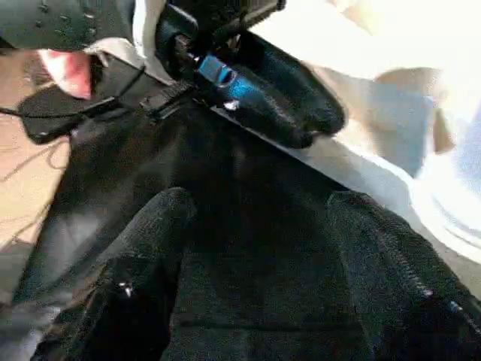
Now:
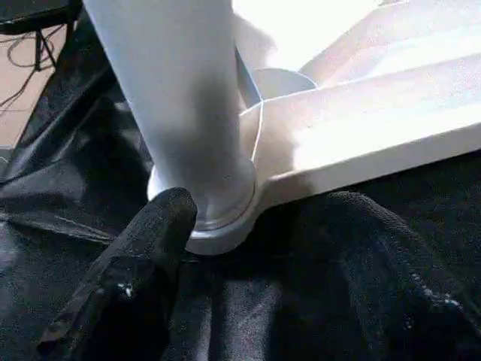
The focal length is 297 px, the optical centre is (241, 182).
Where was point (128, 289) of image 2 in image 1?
on the gripper
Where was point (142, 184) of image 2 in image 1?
hidden
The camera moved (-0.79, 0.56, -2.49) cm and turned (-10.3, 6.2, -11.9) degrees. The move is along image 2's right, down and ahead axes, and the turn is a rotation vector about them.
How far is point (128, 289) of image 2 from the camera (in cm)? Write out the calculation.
Same point in image 1: it moves with the camera, so can't triangulate
Depth by eye ~ 6.0 cm
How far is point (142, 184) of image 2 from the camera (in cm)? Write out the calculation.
Same point in image 1: hidden, so can't triangulate
Depth by eye ~ 18.1 cm
